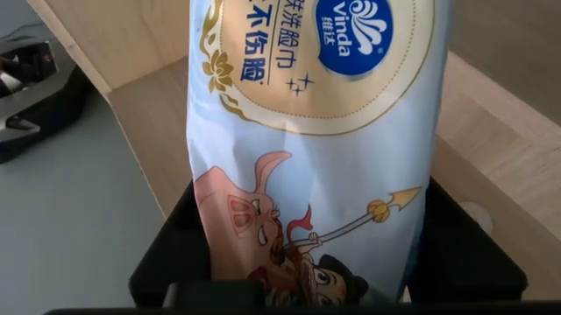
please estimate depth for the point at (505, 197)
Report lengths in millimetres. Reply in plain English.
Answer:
Looking through the camera, the point at (505, 197) is about 459 mm away.
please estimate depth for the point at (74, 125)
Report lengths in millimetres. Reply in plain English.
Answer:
Looking through the camera, the point at (74, 125) is about 1421 mm away.
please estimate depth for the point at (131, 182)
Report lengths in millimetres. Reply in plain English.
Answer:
Looking through the camera, the point at (131, 182) is about 1270 mm away.
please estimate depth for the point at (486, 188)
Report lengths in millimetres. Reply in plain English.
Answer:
Looking through the camera, the point at (486, 188) is about 480 mm away.
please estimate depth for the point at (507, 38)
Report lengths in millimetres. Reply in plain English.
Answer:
Looking through the camera, the point at (507, 38) is about 295 mm away.
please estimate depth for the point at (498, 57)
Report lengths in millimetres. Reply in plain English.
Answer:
Looking through the camera, the point at (498, 57) is about 279 mm away.
